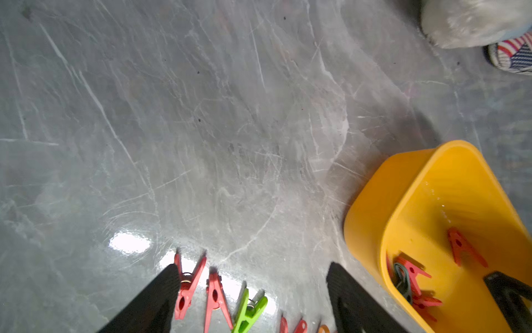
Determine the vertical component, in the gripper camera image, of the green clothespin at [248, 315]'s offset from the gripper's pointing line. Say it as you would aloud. Thirteen centimetres down
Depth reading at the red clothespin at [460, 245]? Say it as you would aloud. Twenty-seven centimetres
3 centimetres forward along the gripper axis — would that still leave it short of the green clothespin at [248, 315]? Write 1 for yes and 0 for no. 1
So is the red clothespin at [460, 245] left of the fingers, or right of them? Right
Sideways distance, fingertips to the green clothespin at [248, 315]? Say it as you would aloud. One centimetre left
